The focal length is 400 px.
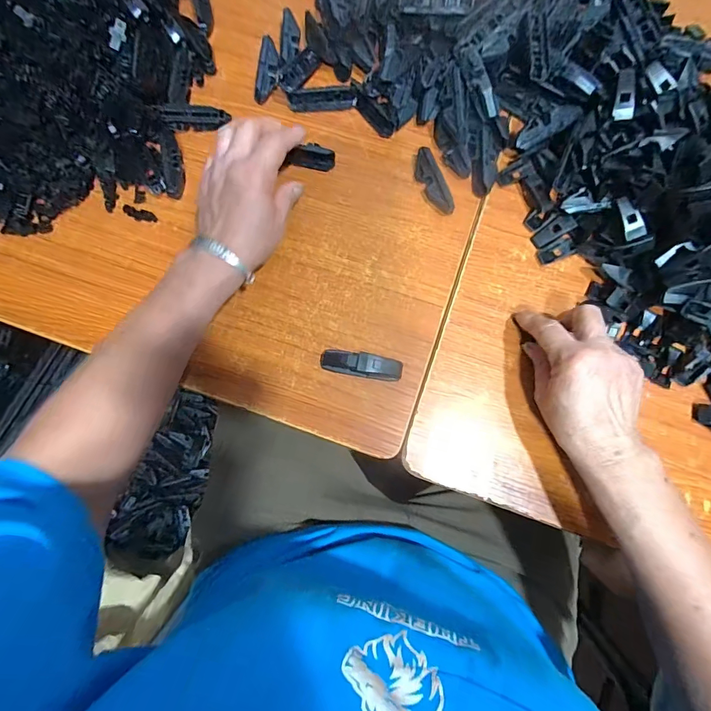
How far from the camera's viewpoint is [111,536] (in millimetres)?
853

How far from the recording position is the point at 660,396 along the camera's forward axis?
15.22 inches

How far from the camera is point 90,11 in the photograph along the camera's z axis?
1.270 ft

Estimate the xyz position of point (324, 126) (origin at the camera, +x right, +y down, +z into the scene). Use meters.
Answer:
(-0.034, -0.253, 0.445)

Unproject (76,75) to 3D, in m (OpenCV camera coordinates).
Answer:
(-0.268, -0.269, 0.387)

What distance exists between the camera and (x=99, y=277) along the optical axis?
0.42 meters

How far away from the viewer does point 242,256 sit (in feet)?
1.12

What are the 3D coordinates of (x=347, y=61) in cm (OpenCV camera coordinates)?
(-0.9, -32.5, 44.5)

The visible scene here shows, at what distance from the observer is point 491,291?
1.327 feet

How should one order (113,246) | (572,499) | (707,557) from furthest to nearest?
1. (113,246)
2. (572,499)
3. (707,557)

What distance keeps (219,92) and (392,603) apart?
0.53 metres

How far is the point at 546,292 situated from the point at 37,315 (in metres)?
0.51

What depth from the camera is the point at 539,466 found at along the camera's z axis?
14.77 inches

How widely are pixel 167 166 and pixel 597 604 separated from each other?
3.144 feet

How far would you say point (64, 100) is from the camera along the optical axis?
1.292 ft

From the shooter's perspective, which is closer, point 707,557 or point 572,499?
point 707,557

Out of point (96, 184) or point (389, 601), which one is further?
point (96, 184)

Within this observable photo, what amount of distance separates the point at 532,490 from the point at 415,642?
0.19 meters

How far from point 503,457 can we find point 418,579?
13.2 cm

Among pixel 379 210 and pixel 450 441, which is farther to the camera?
pixel 379 210

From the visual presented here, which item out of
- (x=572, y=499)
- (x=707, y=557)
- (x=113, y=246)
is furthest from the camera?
(x=113, y=246)

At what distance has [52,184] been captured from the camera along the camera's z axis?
16.30 inches

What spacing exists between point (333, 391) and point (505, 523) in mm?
267
